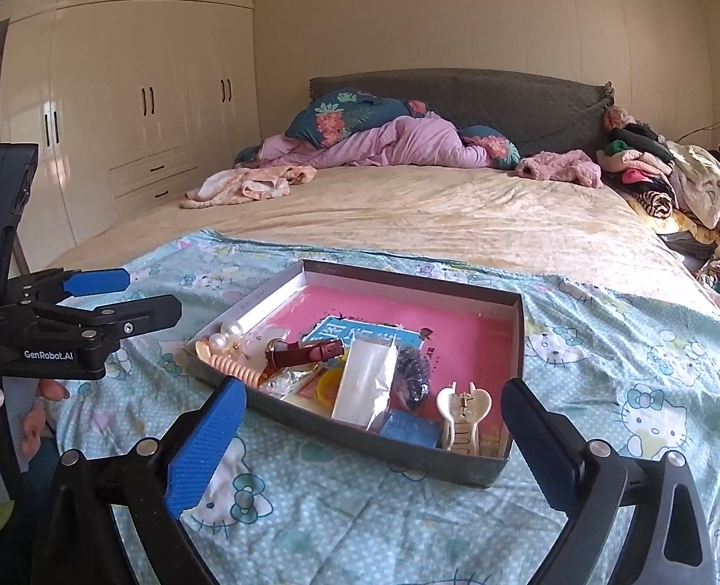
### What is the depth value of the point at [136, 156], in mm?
1680 mm

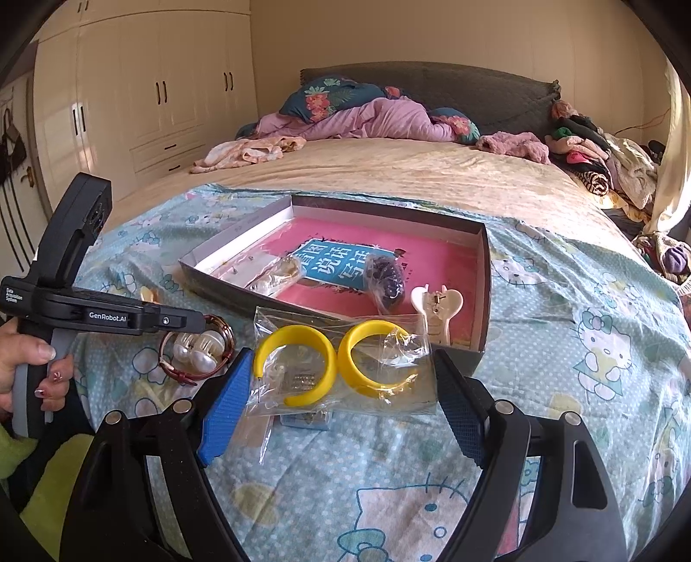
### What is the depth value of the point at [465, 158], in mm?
898 mm

